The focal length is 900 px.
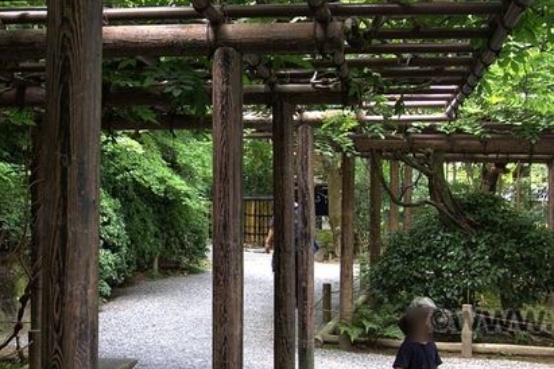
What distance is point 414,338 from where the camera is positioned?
269 inches

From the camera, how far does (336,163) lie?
25.2 m

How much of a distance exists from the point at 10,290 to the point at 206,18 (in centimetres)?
998

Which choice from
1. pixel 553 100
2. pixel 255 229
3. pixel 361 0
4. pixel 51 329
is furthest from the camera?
pixel 255 229

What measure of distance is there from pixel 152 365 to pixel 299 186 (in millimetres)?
2940

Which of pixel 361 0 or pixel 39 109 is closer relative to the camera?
pixel 361 0

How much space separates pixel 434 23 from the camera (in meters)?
5.36

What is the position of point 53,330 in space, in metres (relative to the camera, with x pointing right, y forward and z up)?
(-0.67, 2.63, -0.44)

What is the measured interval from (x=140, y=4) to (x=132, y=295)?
487 inches

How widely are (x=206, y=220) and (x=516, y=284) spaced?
442 inches

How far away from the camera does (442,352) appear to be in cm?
1245

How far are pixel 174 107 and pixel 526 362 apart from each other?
6813mm

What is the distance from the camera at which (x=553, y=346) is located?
504 inches

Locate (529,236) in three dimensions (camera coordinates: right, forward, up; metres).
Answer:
(3.50, 13.21, -0.74)

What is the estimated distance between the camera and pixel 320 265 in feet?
84.9

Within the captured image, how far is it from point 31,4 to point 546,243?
950cm

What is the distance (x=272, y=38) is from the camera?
4.90m

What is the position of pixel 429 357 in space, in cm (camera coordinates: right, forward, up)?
(111, 688, -129)

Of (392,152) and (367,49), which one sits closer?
(367,49)

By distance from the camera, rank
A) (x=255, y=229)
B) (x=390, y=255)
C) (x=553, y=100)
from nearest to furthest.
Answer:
(x=553, y=100), (x=390, y=255), (x=255, y=229)

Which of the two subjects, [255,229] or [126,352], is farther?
[255,229]

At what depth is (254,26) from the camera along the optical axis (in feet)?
16.1

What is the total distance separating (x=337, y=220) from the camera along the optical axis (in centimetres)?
2728
